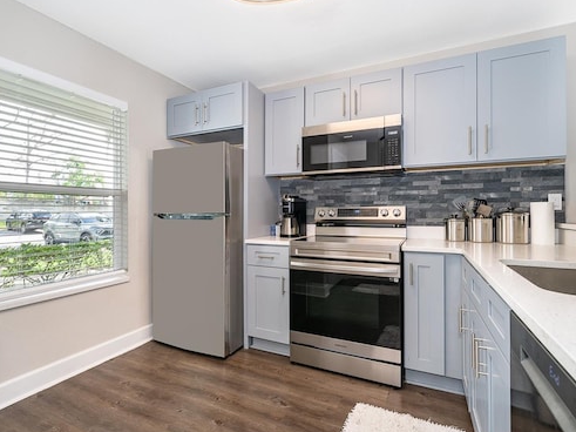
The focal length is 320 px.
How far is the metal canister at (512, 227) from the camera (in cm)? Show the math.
Endpoints: (495, 227), (529, 227)
Real size ≈ 23.5 cm
Size in the image = 529 − 495 = 34 px
Distance = focal length × real size / size in the image = 320 × 23.5 / 34 = 221.2 cm
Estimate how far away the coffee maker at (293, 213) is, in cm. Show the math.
Endpoints: (294, 195), (293, 237)
Real size ≈ 38.6 cm
Size in the image = √((294 − 293)² + (237 − 195)²) = 42 px
Distance = focal length × real size / size in the image = 320 × 38.6 / 42 = 294.1 cm
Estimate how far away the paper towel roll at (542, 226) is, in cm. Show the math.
Endpoints: (542, 201), (543, 246)
Real size ≈ 29.4 cm
Size in the image = √((543 − 542)² + (246 − 201)²) = 45 px
Distance = focal length × real size / size in the image = 320 × 29.4 / 45 = 209.1 cm
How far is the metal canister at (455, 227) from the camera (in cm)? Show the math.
Endpoints: (455, 215), (455, 241)
Real size ≈ 20.1 cm
Size in the image = 241 − 215 = 26 px
Distance = focal length × real size / size in the image = 320 × 20.1 / 26 = 247.4 cm
